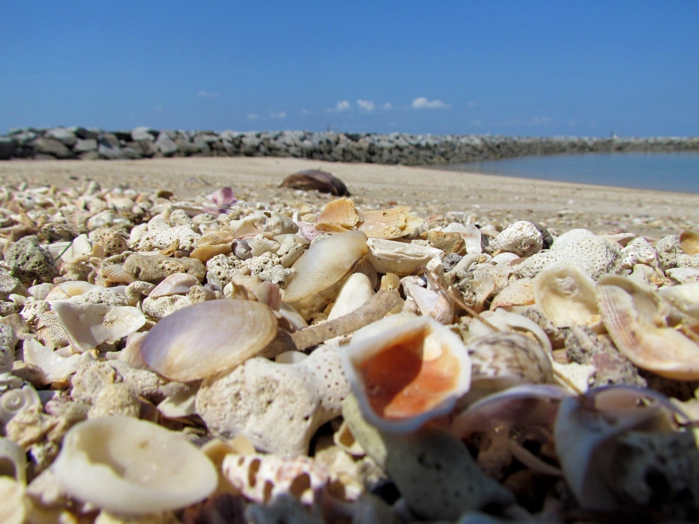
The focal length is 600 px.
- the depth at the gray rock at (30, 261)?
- 21.9 cm or so.
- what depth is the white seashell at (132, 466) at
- Estimated at 11.3 cm.
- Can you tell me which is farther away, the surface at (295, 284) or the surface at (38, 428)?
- I'd go with the surface at (295, 284).
